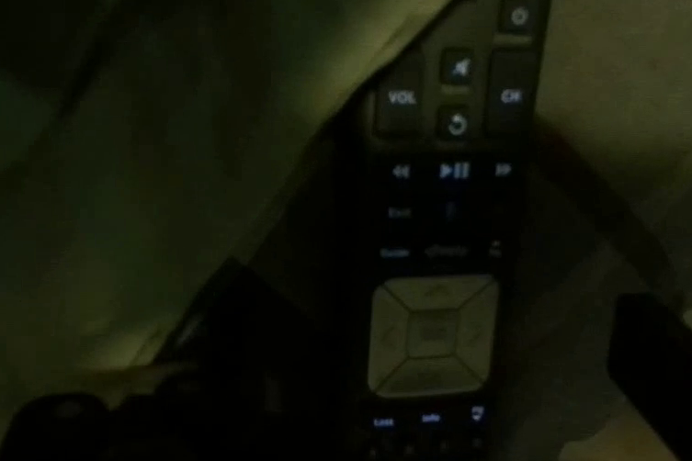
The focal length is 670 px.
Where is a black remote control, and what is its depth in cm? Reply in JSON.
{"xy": [445, 112], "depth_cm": 14.6}
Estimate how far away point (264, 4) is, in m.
0.113
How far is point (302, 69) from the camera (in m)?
0.117
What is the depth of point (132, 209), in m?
0.120
